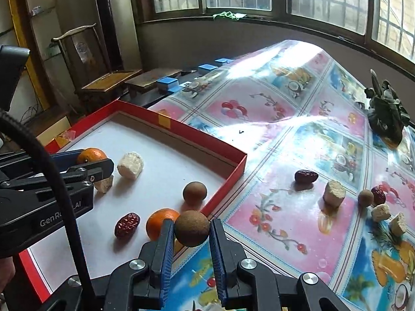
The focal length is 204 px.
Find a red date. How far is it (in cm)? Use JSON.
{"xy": [127, 225], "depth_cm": 18.7}
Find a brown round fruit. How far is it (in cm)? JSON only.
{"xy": [191, 228], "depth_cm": 11.8}
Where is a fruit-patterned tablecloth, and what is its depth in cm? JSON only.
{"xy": [285, 220], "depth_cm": 19.7}
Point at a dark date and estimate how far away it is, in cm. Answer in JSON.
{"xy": [305, 176], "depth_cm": 21.8}
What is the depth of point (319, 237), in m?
0.175
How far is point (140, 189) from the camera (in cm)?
23.4
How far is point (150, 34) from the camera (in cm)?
156.6
